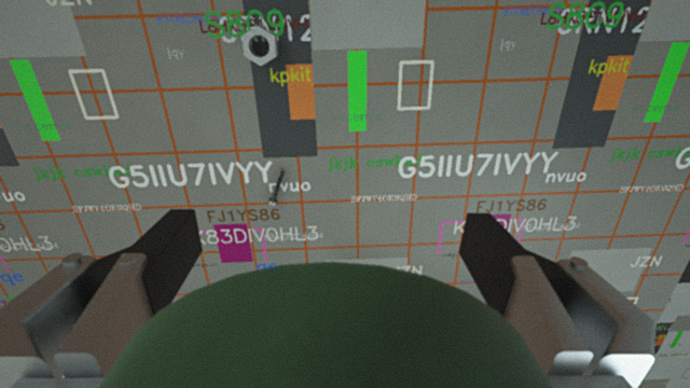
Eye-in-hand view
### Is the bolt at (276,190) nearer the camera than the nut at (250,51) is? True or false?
false

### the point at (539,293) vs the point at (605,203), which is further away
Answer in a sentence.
The point at (605,203) is deeper.

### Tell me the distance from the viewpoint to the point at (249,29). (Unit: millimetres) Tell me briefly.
174 mm, roughly.

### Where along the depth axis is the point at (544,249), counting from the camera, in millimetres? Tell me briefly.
Depth: 241 mm.

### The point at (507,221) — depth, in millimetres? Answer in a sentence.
It's about 229 mm away.

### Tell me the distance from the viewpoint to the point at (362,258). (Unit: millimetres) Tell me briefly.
Depth: 238 mm.

